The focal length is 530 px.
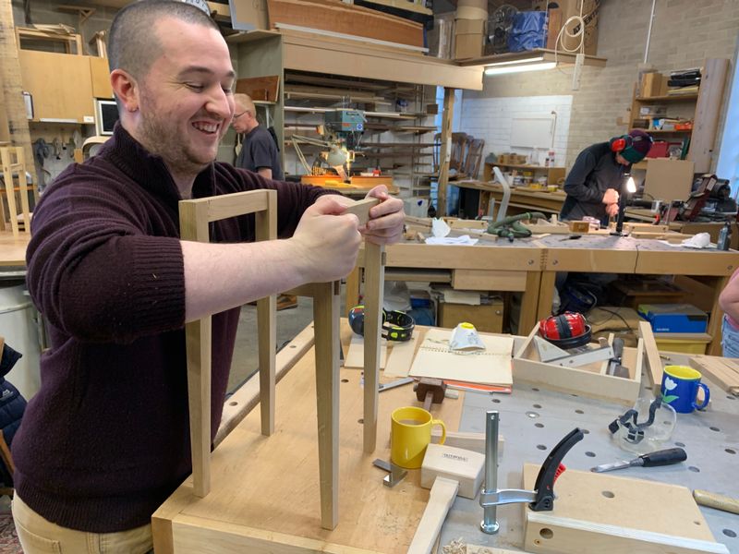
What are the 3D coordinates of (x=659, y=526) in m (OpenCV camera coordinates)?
(0.49, 0.42, 0.90)

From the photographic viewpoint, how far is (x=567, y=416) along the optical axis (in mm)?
1350

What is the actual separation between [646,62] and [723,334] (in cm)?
533

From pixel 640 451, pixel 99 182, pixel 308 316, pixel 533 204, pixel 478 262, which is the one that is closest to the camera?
pixel 99 182

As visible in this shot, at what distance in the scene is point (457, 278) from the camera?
2.97 meters

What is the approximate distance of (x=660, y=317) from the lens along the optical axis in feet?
10.1

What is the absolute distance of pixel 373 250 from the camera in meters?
1.18

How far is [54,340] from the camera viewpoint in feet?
2.95

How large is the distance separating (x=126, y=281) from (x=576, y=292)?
122 inches

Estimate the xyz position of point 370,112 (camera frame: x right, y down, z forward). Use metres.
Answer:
(0.02, -1.95, 6.28)

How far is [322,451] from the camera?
92 centimetres

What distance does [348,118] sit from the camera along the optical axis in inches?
153

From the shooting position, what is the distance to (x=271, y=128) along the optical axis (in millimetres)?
4797

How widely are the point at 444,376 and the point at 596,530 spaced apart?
67 centimetres

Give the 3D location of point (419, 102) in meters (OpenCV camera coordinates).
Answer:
(0.71, -2.45, 7.47)

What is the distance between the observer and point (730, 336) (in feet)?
7.23

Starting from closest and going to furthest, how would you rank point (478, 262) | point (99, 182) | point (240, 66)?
point (99, 182) < point (478, 262) < point (240, 66)

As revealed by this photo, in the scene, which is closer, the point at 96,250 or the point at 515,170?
the point at 96,250

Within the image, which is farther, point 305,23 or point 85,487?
point 305,23

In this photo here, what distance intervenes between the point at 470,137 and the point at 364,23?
140 inches

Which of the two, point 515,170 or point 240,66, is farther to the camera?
point 515,170

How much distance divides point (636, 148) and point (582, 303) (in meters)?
1.40

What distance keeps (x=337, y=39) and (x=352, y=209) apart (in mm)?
5253
